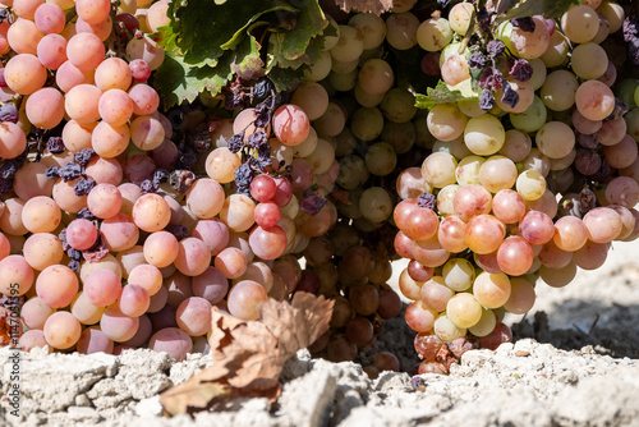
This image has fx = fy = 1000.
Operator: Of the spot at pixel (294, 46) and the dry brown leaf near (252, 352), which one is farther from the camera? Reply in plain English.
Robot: Between the dry brown leaf near (252, 352) and the spot at pixel (294, 46), the greater distance from the camera belongs to the spot at pixel (294, 46).
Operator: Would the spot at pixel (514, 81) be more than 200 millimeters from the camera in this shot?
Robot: yes
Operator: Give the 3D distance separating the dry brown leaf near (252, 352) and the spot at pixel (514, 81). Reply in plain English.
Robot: A string stretched from the dry brown leaf near (252, 352) to the spot at pixel (514, 81) would measure 212 millimeters.
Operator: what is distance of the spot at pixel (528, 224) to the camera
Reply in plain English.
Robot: The estimated depth of the spot at pixel (528, 224) from the camera is 538 millimeters.
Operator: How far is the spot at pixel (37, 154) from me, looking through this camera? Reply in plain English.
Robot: As far as I can tell, the spot at pixel (37, 154) is 538 millimeters from the camera.
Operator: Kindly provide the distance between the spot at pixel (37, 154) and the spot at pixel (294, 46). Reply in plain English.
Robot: Measured in 3D, the distance from the spot at pixel (37, 154) to the spot at pixel (294, 46) is 150 millimeters.
